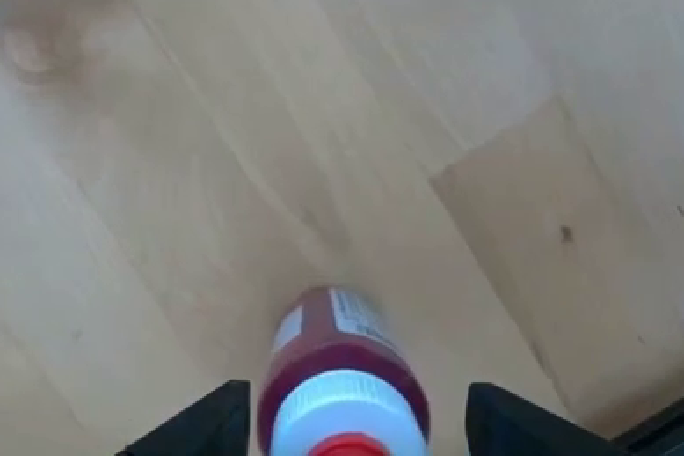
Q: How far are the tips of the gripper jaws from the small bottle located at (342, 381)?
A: 1.5 centimeters.
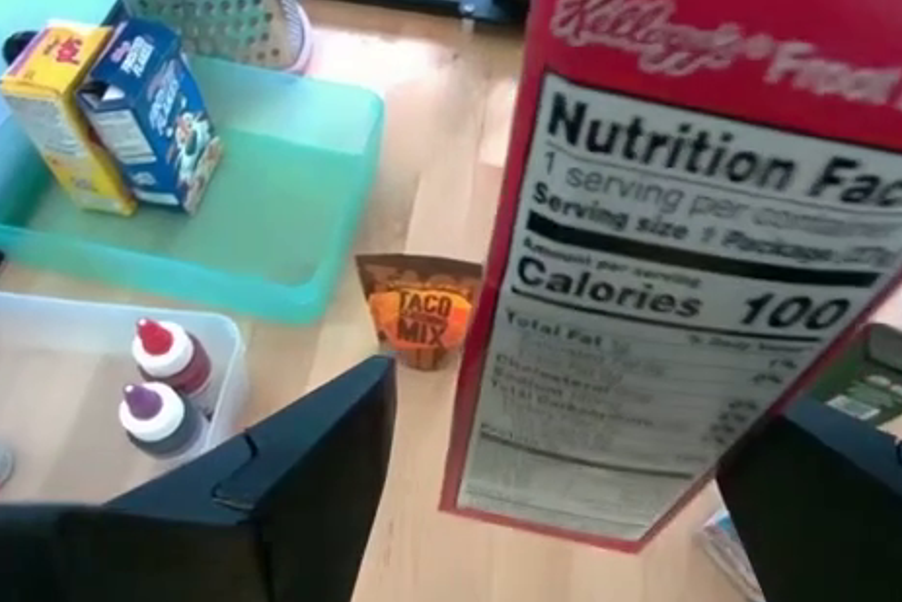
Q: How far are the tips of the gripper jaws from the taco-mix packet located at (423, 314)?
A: 28.9 centimeters.
